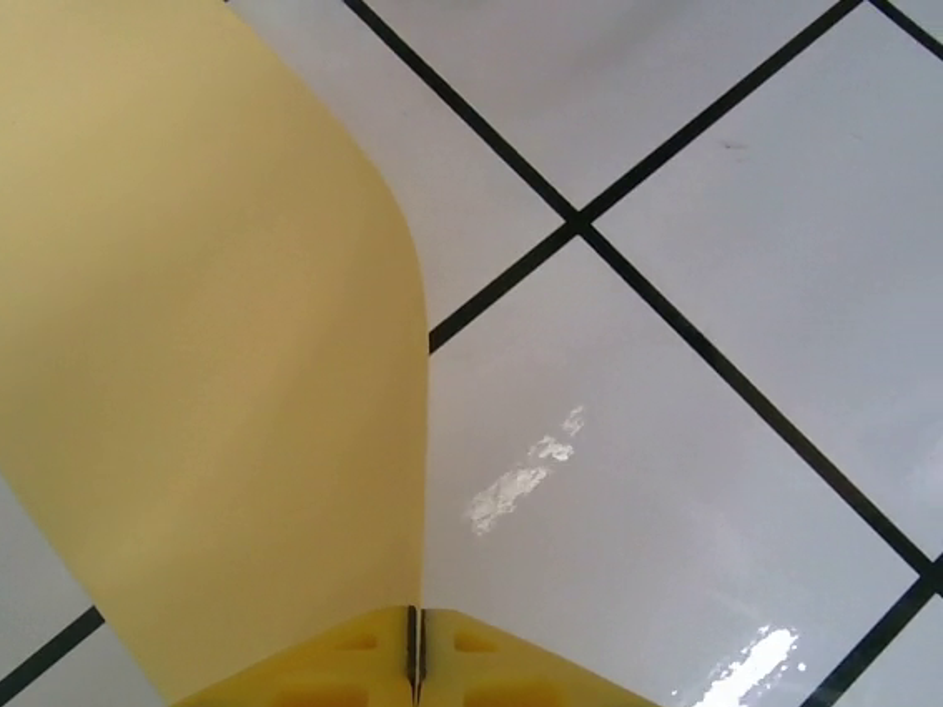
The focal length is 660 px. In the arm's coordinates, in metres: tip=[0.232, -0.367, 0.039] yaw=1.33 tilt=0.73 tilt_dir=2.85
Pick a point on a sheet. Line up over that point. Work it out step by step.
Sheet: pixel (163, 333)
Spot straight below the gripper: (408, 629)
Offset right in the picture ≈ -0.051 m
Offset up in the picture ≈ 0.058 m
Picture right, in the arm's axes = (cos(yaw), sin(yaw)) = (cos(1.33), sin(1.33)) = (0.238, 0.971)
Picture up, in the arm's axes = (-sin(yaw), cos(yaw)) = (-0.971, 0.238)
Move = offset right × picture right + offset up × picture up = -0.051 × (0.238, 0.971) + 0.058 × (-0.971, 0.238) = (-0.068, -0.036) m
New position = tip + move = (0.232, -0.367) + (-0.068, -0.036) = (0.164, -0.403) m
Distance to move = √((-0.068)² + (-0.036)²) = 0.077 m
Lined up before the move (within 0.02 m)? 0.077 ≥ 0.02, so no
